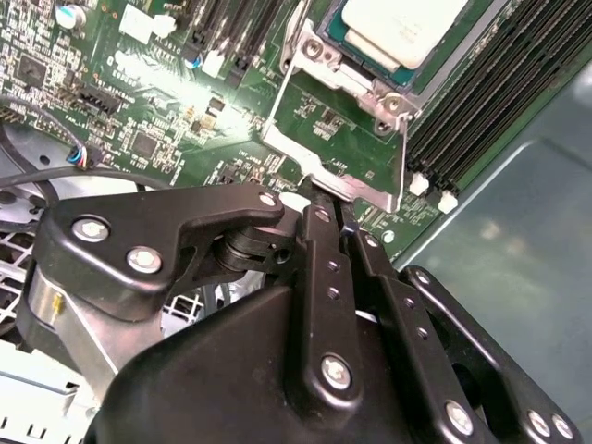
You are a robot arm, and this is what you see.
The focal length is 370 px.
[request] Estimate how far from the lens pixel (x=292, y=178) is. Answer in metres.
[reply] 0.203
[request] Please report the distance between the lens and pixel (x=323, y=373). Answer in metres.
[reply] 0.061
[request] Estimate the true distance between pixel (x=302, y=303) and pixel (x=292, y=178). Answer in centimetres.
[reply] 13.1
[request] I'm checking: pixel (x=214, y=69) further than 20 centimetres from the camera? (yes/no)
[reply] No.
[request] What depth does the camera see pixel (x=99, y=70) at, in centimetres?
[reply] 17.2
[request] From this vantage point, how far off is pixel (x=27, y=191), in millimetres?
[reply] 223
